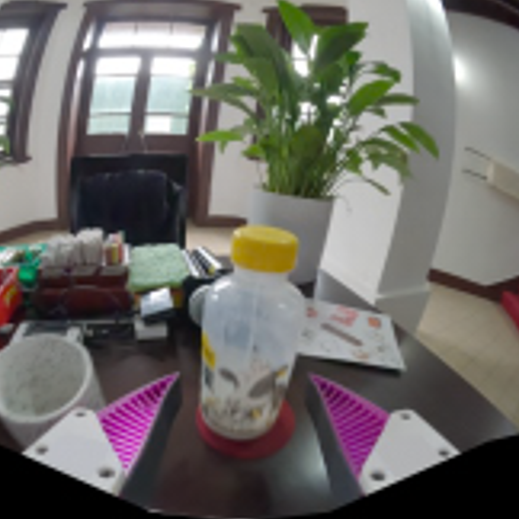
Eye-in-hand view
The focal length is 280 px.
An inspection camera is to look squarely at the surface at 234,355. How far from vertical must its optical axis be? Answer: Approx. 87°
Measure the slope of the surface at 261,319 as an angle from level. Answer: Approx. 71°
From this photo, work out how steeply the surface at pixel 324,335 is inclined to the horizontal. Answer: Approx. 3°
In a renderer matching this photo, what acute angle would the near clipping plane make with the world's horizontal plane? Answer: Approx. 69°
